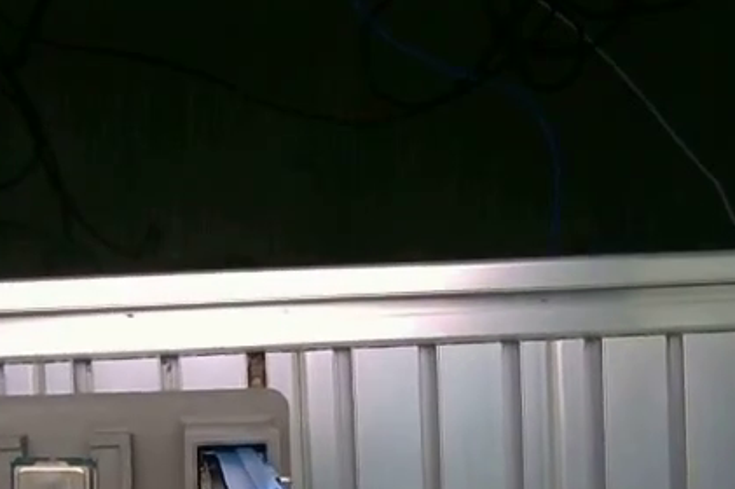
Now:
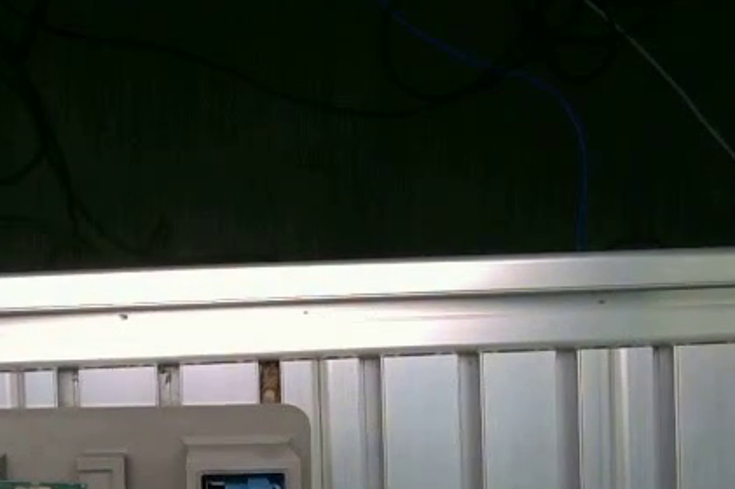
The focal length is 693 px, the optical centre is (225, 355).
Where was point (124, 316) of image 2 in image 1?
[130, 315]
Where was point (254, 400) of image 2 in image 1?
[242, 386]
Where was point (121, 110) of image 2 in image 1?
[113, 119]
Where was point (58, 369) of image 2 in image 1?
[74, 361]
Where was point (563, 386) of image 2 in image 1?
[508, 374]
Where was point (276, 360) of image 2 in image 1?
[262, 352]
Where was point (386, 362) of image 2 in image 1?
[356, 353]
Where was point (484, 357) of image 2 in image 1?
[440, 348]
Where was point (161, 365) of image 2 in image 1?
[163, 357]
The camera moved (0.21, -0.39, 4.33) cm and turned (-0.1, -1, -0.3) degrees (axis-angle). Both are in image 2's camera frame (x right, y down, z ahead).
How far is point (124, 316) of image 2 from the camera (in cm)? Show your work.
In image 1: (130, 315)
Lens distortion: small
Without the rotation = (130, 315) rotated by (0.1, 1, 0.3) degrees = (142, 313)
Parallax in x = 142 - 124 = 18 px
Pixels from centre = 142 - 225 = -83 px
Depth = (focal length × move right - pixels from centre × move ahead) / parallax = (693 × 0.21 - (-83) × 4.33) / 18 = (145.53 - (-359.39)) / 18 = 504.92 / 18 = 28.1 cm
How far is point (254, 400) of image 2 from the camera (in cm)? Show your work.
In image 1: (242, 386)
Lens distortion: small
Without the rotation = (242, 386) rotated by (0.1, 1, 0.3) degrees = (254, 385)
Parallax in y = 385 - 400 = -15 px
Pixels from centre = 385 - 355 = 30 px
Depth = (focal length × move down - pixels from centre × move ahead) / parallax = (693 × (-0.39) - 30 × 4.33) / (-15) = (-270.27 - 129.9) / (-15) = -400.17 / (-15) = 26.7 cm
